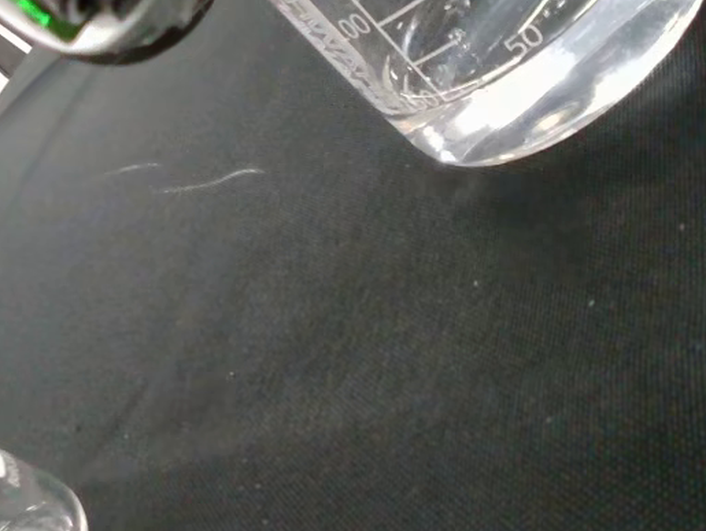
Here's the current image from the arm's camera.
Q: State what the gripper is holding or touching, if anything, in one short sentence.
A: No gripper can be clearly made out, so I can't tell whether it is holding or touching anything.
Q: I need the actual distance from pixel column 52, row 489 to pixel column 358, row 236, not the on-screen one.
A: roughly 8.2 centimeters
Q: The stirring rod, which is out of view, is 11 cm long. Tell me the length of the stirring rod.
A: 11 cm
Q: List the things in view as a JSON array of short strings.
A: ["clear container with white markings", "part of another clear container", "dark rounded object with a pale rim and a bright green patch", "black fabric surface"]
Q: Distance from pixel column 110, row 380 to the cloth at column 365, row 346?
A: roughly 9.6 centimeters
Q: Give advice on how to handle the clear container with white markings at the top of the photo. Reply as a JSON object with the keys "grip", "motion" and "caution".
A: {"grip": "hold it gently but firmly around its sides", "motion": "lift it slowly and keep it upright", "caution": "it may be breakable and may contain liquid, so avoid squeezing, knocking or tipping it"}
